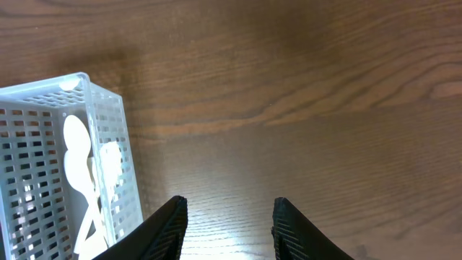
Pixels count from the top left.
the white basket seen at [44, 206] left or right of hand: left
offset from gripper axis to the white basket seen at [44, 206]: left: 24.1 cm, down: 14.6 cm
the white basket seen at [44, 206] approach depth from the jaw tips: 15.9 cm
